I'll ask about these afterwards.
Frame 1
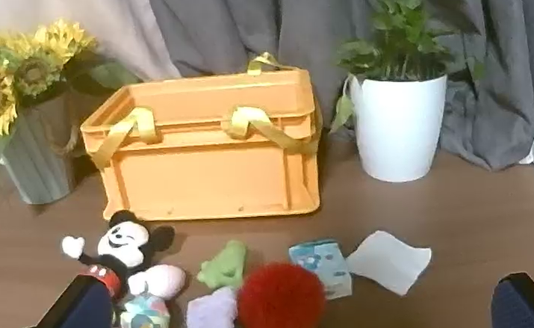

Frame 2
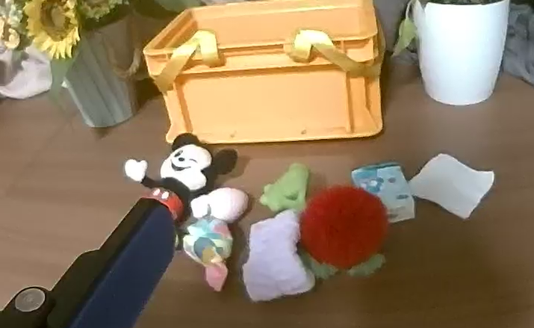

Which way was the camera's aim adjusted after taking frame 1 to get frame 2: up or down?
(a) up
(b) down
(b)
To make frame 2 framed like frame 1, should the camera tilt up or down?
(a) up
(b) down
(a)
